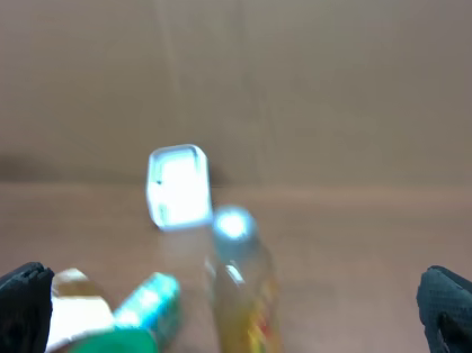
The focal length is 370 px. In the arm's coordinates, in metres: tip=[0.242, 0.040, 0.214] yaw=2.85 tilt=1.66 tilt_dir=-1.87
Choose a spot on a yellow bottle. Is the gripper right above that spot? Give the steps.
Yellow bottle: at (243, 286)
Spot straight below the gripper: below the image
Error right in the image ≈ -0.014 m
Error up in the image ≈ 0.124 m
Image right, in the arm's axes = (cos(yaw), sin(yaw)) = (cos(2.85), sin(2.85)) = (-0.958, 0.287)
Image up, in the arm's axes = (-sin(yaw), cos(yaw)) = (-0.287, -0.958)
Move = error right × image right + error up × image up = -0.014 × (-0.958, 0.287) + 0.124 × (-0.287, -0.958) = (-0.022, -0.123) m
New position = tip + move = (0.242, 0.040) + (-0.022, -0.123) = (0.220, -0.083) m
Distance to move = √((-0.022)² + (-0.123)²) = 0.125 m
Lined up (within 0.02 m)? 0.125 ≥ 0.02, so no
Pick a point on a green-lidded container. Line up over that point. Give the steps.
Green-lidded container: at (133, 336)
Spot straight below the gripper: below the image
Error right in the image ≈ -0.099 m
Error up in the image ≈ 0.124 m
Image right, in the arm's axes = (cos(yaw), sin(yaw)) = (cos(2.85), sin(2.85)) = (-0.958, 0.287)
Image up, in the arm's axes = (-sin(yaw), cos(yaw)) = (-0.287, -0.958)
Move = error right × image right + error up × image up = -0.099 × (-0.958, 0.287) + 0.124 × (-0.287, -0.958) = (0.059, -0.147) m
New position = tip + move = (0.242, 0.040) + (0.059, -0.147) = (0.301, -0.107) m
Distance to move = √(0.059² + (-0.147)²) = 0.158 m
Lined up already (within 0.02 m)? 0.158 ≥ 0.02, so no
